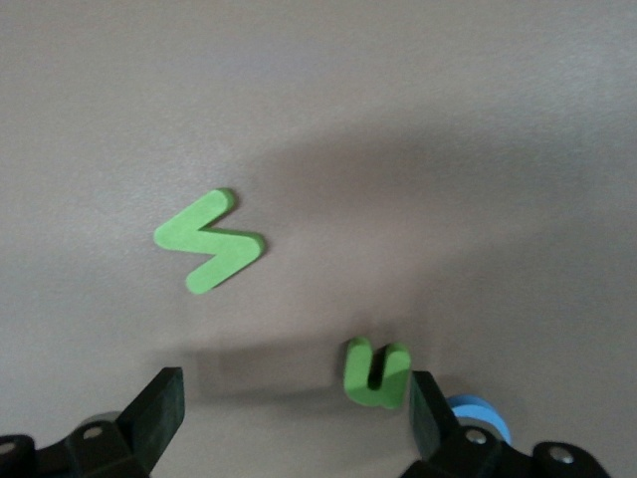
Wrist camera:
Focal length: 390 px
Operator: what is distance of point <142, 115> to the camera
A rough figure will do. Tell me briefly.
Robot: In this image, the depth of point <142, 115> is roughly 14 centimetres.
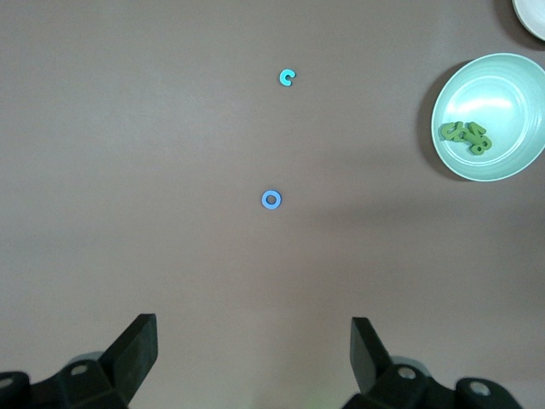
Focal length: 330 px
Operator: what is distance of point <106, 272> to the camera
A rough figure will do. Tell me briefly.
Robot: In this image, the depth of point <106, 272> is roughly 61 centimetres.
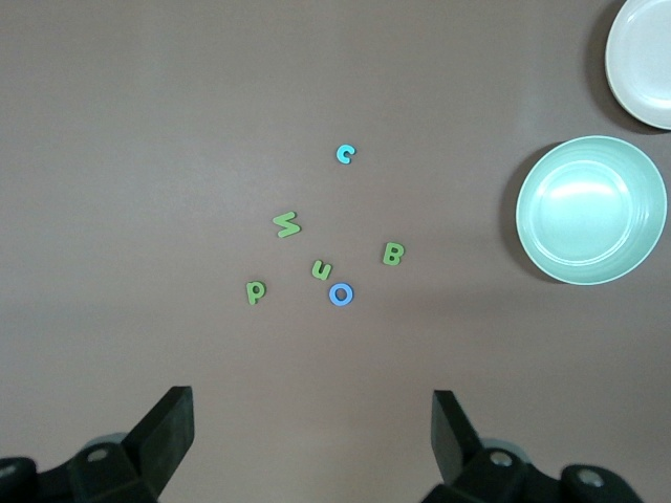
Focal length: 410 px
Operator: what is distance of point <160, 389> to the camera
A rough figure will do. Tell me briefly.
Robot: In this image, the depth of point <160, 389> is roughly 61 centimetres.
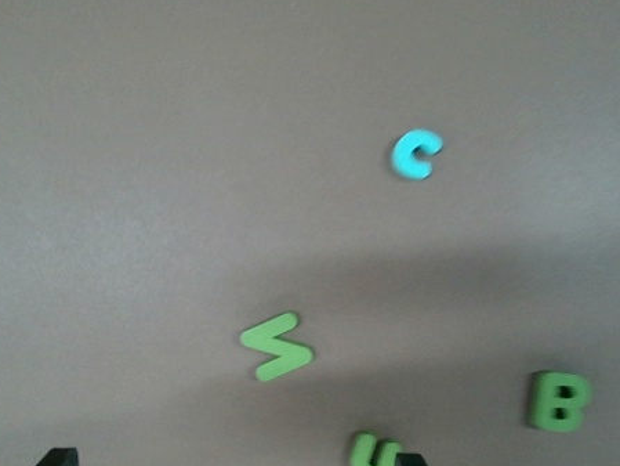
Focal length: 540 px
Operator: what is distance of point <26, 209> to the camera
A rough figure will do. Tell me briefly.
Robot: In this image, the depth of point <26, 209> is roughly 29 centimetres.
